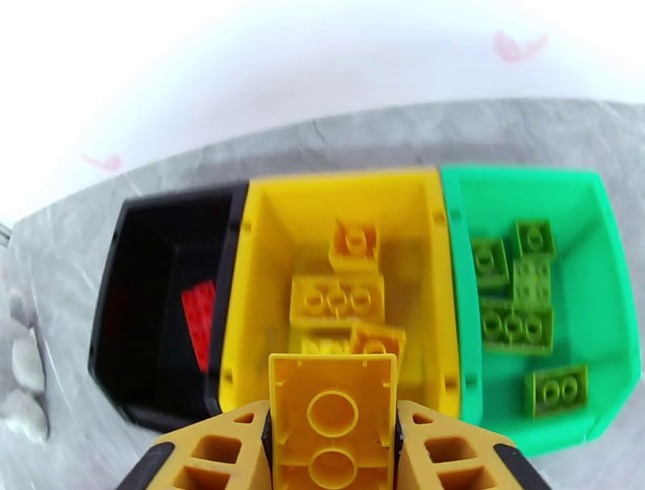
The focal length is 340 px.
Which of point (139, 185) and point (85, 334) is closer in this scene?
point (85, 334)

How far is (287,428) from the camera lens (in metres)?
0.072

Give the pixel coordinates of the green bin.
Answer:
[617,306]

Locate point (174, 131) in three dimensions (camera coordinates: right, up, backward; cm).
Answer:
(-17.2, 12.7, -32.9)

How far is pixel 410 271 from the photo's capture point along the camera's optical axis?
0.815ft

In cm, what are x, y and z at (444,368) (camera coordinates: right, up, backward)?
(5.4, -5.8, -14.9)

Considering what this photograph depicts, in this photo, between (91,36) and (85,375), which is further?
(85,375)

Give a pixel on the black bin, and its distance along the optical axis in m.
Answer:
[133,265], 0.240 m

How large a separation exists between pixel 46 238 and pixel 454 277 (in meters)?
0.538

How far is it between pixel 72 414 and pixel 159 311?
190 millimetres

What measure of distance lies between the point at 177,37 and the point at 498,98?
12.70 inches

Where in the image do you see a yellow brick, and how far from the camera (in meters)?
[332, 412], 0.073 meters

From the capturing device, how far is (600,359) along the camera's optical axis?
0.156 metres

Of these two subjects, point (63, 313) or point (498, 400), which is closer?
point (498, 400)

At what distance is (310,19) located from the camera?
0.760ft

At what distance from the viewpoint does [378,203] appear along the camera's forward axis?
217mm

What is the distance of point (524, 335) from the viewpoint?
0.194m

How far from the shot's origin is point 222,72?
0.270 metres

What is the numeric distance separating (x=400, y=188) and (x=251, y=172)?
17.3 cm

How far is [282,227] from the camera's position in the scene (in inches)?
9.56
